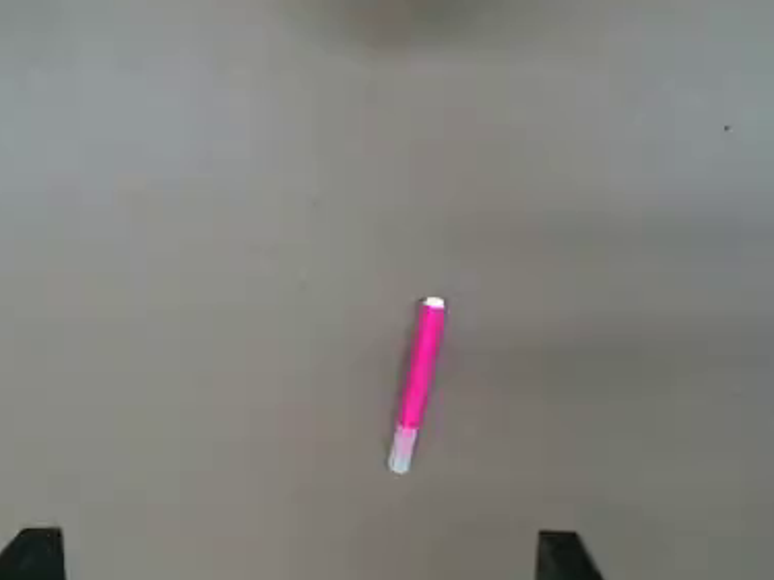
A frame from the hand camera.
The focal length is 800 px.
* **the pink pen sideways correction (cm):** 5.0 right
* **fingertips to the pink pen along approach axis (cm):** 41.9
